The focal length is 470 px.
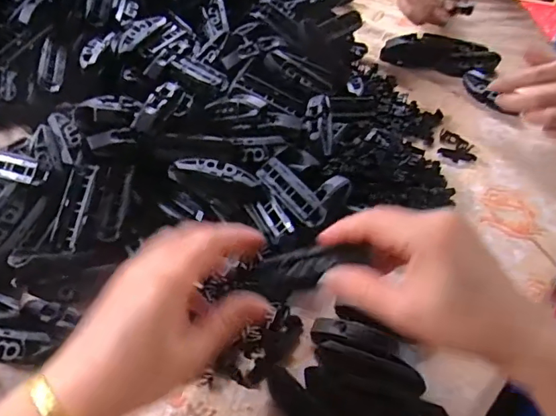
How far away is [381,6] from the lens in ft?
2.034

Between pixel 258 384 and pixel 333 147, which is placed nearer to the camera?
pixel 258 384

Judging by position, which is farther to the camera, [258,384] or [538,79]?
[538,79]

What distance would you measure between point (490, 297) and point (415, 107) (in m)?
0.286

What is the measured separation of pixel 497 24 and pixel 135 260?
1.732ft

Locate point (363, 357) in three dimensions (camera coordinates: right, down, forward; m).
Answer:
(0.055, 0.097, 0.305)

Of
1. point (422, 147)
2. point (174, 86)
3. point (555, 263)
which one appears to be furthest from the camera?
point (422, 147)

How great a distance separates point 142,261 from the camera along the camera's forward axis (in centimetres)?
26.3

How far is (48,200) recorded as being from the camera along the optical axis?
0.367 m

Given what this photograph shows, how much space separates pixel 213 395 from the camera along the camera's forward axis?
1.043ft

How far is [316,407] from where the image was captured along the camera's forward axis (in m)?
0.300

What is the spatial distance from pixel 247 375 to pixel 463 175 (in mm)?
262

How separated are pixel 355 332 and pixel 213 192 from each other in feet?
0.509

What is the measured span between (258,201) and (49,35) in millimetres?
287

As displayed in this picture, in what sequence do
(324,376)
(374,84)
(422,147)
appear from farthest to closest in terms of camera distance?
(374,84)
(422,147)
(324,376)

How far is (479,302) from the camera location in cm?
23.7

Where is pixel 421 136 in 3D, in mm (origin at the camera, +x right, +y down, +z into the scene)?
(139, -70, 458)

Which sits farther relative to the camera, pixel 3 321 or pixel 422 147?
pixel 422 147

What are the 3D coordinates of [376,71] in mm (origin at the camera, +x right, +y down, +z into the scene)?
(109, -152, 523)

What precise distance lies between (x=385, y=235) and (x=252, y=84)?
8.95 inches

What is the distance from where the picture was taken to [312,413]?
0.299 metres

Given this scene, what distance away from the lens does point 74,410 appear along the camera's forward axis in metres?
0.223

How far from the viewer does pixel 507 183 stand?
42.1cm
